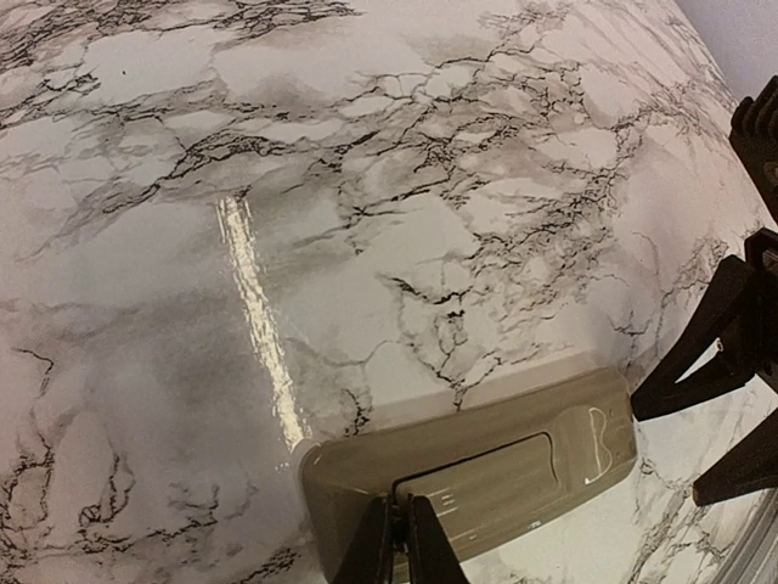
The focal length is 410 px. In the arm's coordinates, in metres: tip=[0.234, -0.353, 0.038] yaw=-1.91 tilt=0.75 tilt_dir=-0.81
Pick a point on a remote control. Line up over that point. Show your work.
Remote control: pixel (499, 469)
Spot straight below the gripper: (400, 513)
Error right in the picture ≈ 0.032 m
Error up in the picture ≈ 0.007 m
Picture right, in the arm's axes = (cos(yaw), sin(yaw)) = (cos(-1.91), sin(-1.91)) = (-0.333, -0.943)
Picture up, in the arm's axes = (-sin(yaw), cos(yaw)) = (0.943, -0.333)
Move = error right * picture right + error up * picture up = 0.032 * (-0.333, -0.943) + 0.007 * (0.943, -0.333) = (-0.004, -0.033) m
New position = tip + move = (0.234, -0.353) + (-0.004, -0.033) = (0.230, -0.386) m
Distance to move = sqrt((-0.004)^2 + (-0.033)^2) = 0.033 m
Lined up before moving (within 0.02 m)? 0.033 >= 0.02, so no
